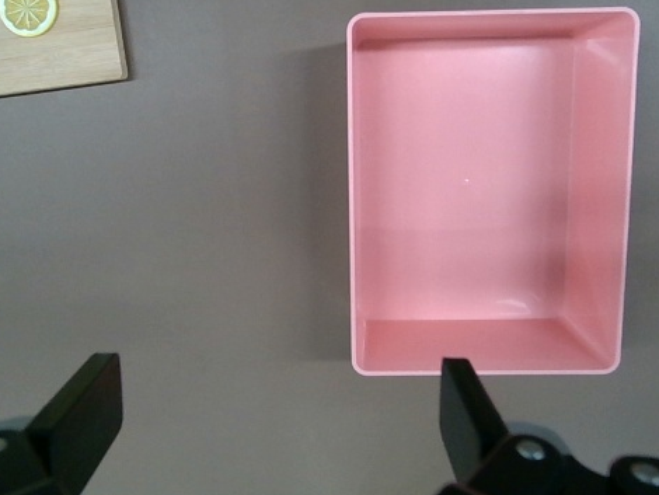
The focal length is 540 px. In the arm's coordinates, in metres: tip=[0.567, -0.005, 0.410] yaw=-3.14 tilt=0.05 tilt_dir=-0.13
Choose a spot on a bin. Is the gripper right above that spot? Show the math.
Bin: at (352, 184)
Where the gripper would land: (328, 185)
Error right in the picture ≈ 0.023 m
Error up in the picture ≈ 0.014 m
Picture right, in the arm's axes = (cos(yaw), sin(yaw)) = (cos(-3.14), sin(-3.14)) = (-1.000, -0.002)
Picture up, in the arm's axes = (-sin(yaw), cos(yaw)) = (0.002, -1.000)
Move = error right * picture right + error up * picture up = 0.023 * (-1.000, -0.002) + 0.014 * (0.002, -1.000) = (-0.023, -0.014) m
New position = tip + move = (0.567, -0.005) + (-0.023, -0.014) = (0.544, -0.019) m
Distance to move = sqrt((-0.023)^2 + (-0.014)^2) = 0.027 m
Lined up (within 0.02 m)? 0.027 >= 0.02, so no
